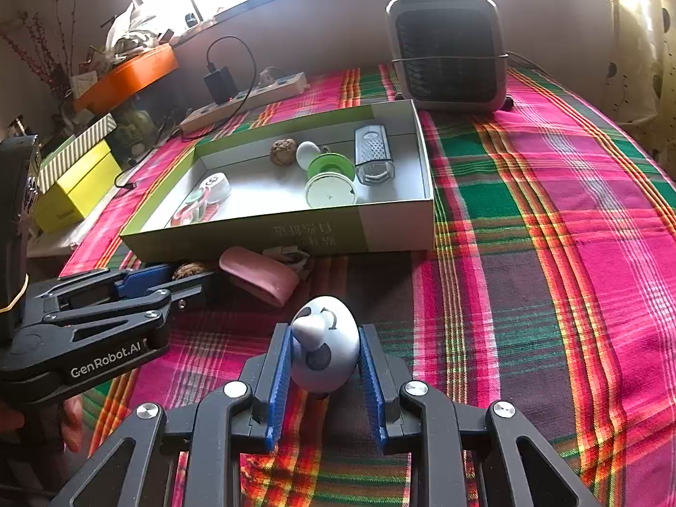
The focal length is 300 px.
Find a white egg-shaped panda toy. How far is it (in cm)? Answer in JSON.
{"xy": [324, 330], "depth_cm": 11.5}
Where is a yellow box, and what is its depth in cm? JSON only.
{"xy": [78, 192], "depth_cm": 39.7}
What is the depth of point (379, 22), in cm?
42.6
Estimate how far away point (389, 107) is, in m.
0.23
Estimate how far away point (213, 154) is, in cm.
30.3
